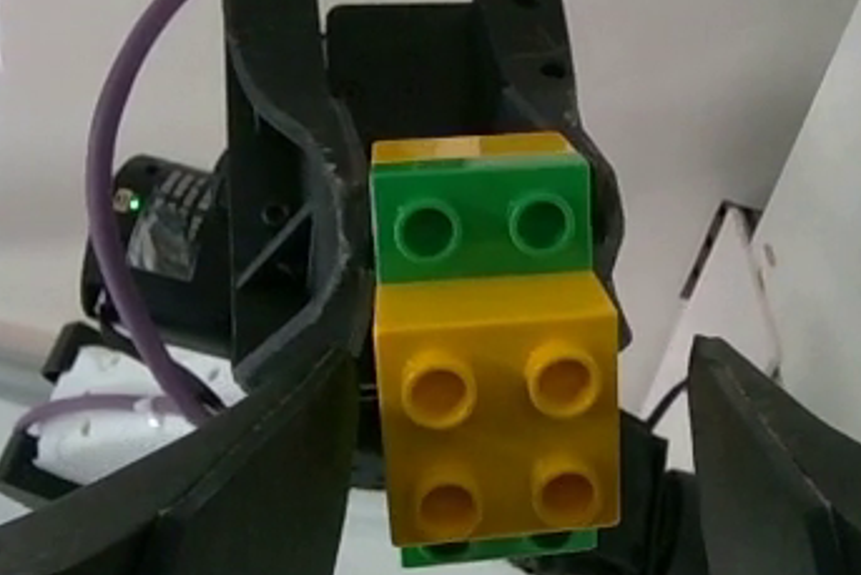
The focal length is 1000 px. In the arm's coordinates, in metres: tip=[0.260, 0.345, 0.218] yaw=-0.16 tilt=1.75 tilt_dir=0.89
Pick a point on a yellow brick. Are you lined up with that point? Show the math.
Yellow brick: pixel (498, 370)
Spot straight below the gripper: right of the image
Offset right in the image ≈ 0.006 m (measured in the arm's xy plane; from this camera angle, the point appears left of the landing spot)
Offset up in the image ≈ -0.017 m
Image right, in the arm's axes = (cos(yaw), sin(yaw)) = (cos(-0.16), sin(-0.16)) = (0.987, -0.159)
Image up, in the arm's axes = (-sin(yaw), cos(yaw)) = (0.159, 0.987)
Move = offset right * image right + offset up * image up = 0.006 * (0.987, -0.159) + (-0.017) * (0.159, 0.987) = (0.003, -0.018) m
Target = tip + move = (0.260, 0.345) + (0.003, -0.018) = (0.263, 0.327) m
Distance to move = sqrt(0.003^2 + (-0.018)^2) = 0.018 m
Lined up (within 0.02 m)? 0.018 < 0.02, so yes
